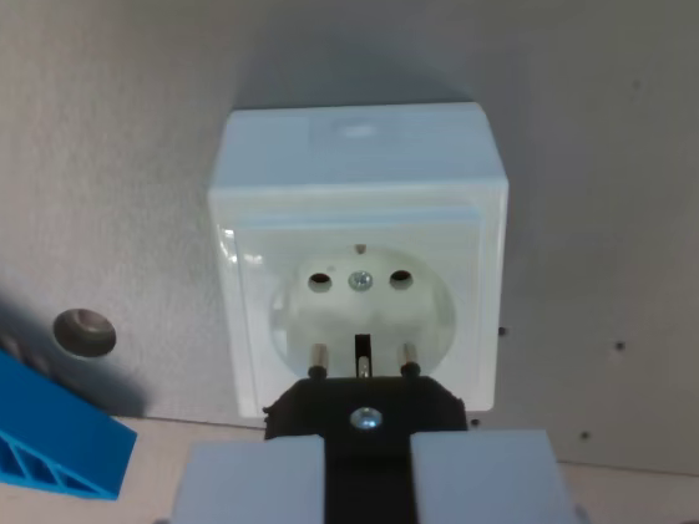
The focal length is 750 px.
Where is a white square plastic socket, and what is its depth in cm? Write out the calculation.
Pixel: (328, 194)
Endpoints: (220, 263), (503, 255)
Span in pixels = sqrt((503 - 220)**2 + (263 - 255)**2) = 283 px
Physical span ~ 5.9 cm
Distance = focal length * physical span / span in pixels = 750 * 5.9 / 283 = 15.6 cm
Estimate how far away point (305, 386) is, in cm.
12.3
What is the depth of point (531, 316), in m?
0.219
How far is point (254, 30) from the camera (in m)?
0.178
